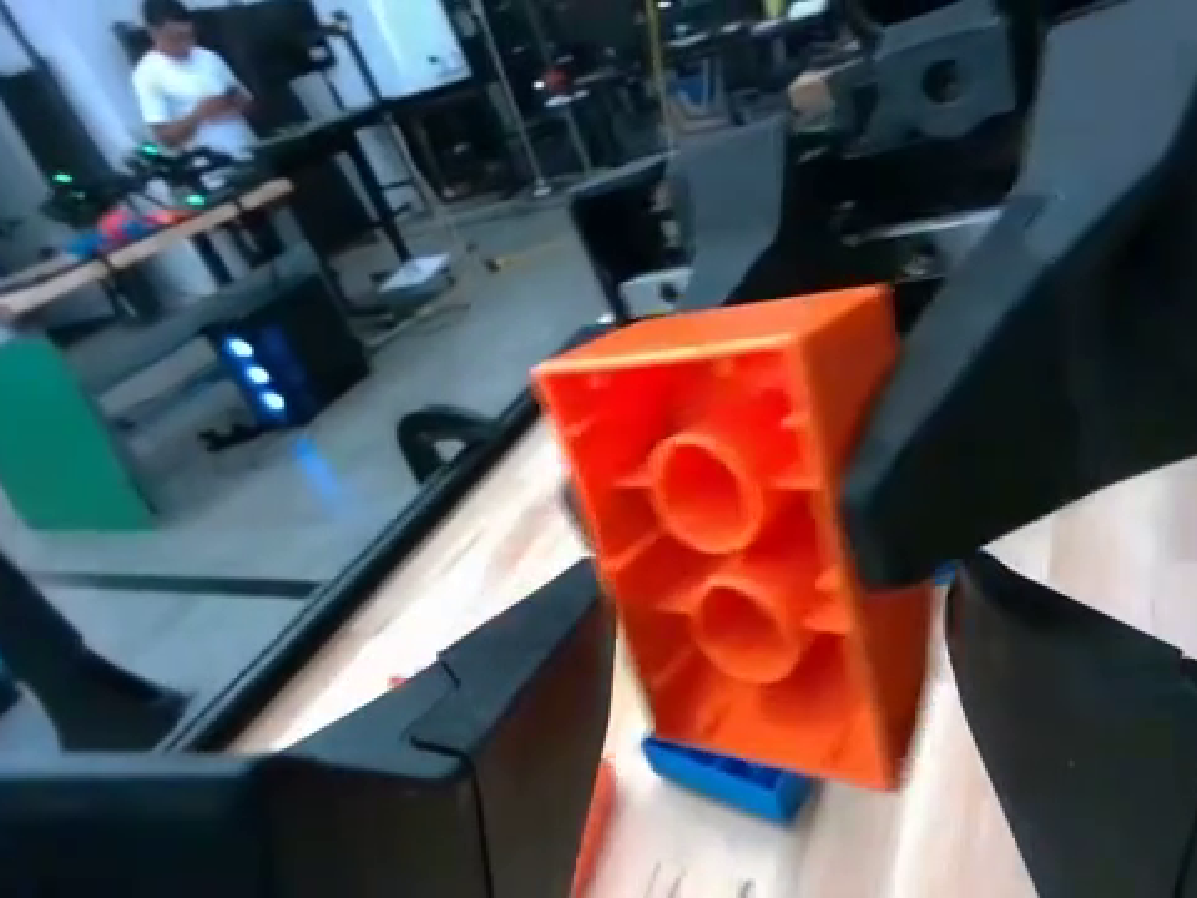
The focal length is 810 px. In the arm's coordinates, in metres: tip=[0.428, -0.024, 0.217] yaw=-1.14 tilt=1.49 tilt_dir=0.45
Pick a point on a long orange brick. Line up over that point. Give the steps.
Long orange brick: pixel (746, 540)
Going straight down, the gripper lands at: (777, 597)
Gap right in the picture ≈ 0.000 m
Gap up in the picture ≈ -0.022 m, ignoring height (the point only appears above the landing spot because of the viewpoint)
Picture right, in the arm's axes = (cos(yaw), sin(yaw)) = (cos(-1.14), sin(-1.14)) = (0.418, -0.909)
Picture up, in the arm's axes = (-sin(yaw), cos(yaw)) = (0.909, 0.418)
Move = gap right × picture right + gap up × picture up = 0.000 × (0.418, -0.909) + (-0.022) × (0.909, 0.418) = (-0.020, -0.009) m
Target = tip + move = (0.428, -0.024) + (-0.020, -0.009) = (0.408, -0.033) m
Distance to move = √((-0.020)² + (-0.009)²) = 0.022 m
Already lined up (within 0.02 m)? 0.022 ≥ 0.02, so no
